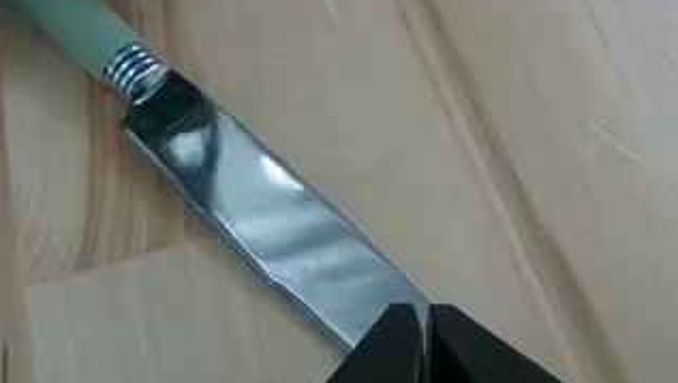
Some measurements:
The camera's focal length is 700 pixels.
real distance the spot at pixel (317, 105) to the spot at pixel (569, 24): 6.2 centimeters
camera-nearest of the spot at pixel (257, 332) and the spot at pixel (569, 24): the spot at pixel (257, 332)
camera range to the spot at pixel (561, 324): 13.0 centimeters
